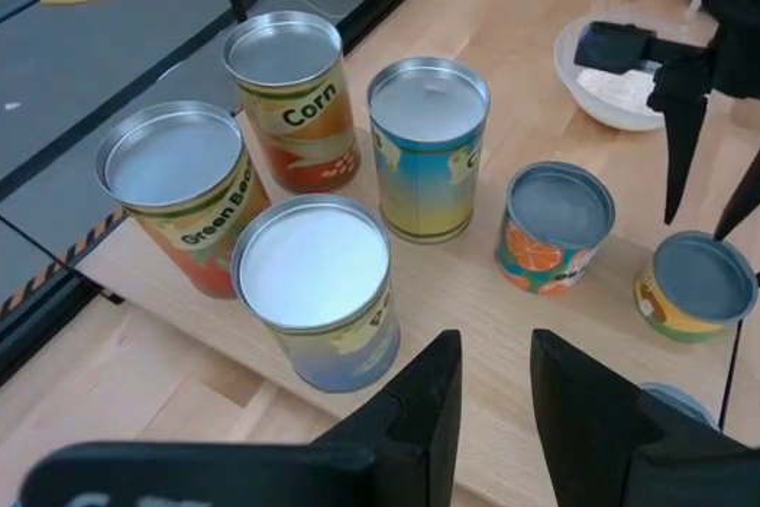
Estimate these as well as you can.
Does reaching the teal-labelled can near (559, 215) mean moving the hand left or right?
Right
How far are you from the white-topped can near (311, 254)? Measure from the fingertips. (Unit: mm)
Around 122mm
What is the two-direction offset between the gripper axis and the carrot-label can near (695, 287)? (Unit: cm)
Right: 14.2cm, down: 5.7cm
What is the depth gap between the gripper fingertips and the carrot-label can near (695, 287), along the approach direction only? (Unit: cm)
Around 17.3cm
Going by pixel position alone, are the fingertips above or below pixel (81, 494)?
Above
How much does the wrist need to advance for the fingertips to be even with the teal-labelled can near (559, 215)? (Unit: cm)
Around 18.1cm
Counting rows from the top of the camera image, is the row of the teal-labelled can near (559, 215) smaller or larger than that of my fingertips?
Smaller
